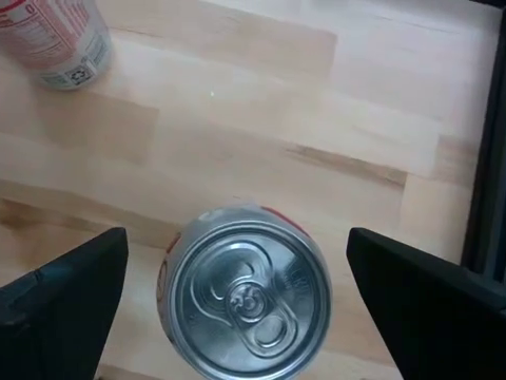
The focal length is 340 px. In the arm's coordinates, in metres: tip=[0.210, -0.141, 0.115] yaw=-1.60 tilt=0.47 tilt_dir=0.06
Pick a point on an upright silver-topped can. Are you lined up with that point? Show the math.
Upright silver-topped can: at (241, 296)
Spot straight below the gripper: (247, 244)
Offset right in the picture ≈ -0.002 m
Offset up in the picture ≈ -0.016 m
Picture right, in the arm's axes = (cos(yaw), sin(yaw)) = (cos(-1.60), sin(-1.60)) = (-0.029, -1.000)
Picture up, in the arm's axes = (-sin(yaw), cos(yaw)) = (1.000, -0.029)
Move = offset right · picture right + offset up · picture up = -0.002 · (-0.029, -1.000) + (-0.016) · (1.000, -0.029) = (-0.016, 0.002) m
New position = tip + move = (0.210, -0.141) + (-0.016, 0.002) = (0.194, -0.139) m
Length of the move = √((-0.016)² + 0.002²) = 0.016 m
Lined up (within 0.02 m)? 0.016 < 0.02, so yes
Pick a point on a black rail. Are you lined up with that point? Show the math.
Black rail: at (501, 137)
Spot straight below the gripper: (247, 244)
Offset right in the picture ≈ 0.178 m
Offset up in the picture ≈ 0.064 m
Picture right, in the arm's axes = (cos(yaw), sin(yaw)) = (cos(-1.60), sin(-1.60)) = (-0.029, -1.000)
Picture up, in the arm's axes = (-sin(yaw), cos(yaw)) = (1.000, -0.029)
Move = offset right · picture right + offset up · picture up = 0.178 · (-0.029, -1.000) + 0.064 · (1.000, -0.029) = (0.059, -0.180) m
New position = tip + move = (0.210, -0.141) + (0.059, -0.180) = (0.269, -0.321) m
Length of the move = √(0.059² + (-0.180)²) = 0.189 m
Lined up (within 0.02 m)? 0.189 ≥ 0.02, so no
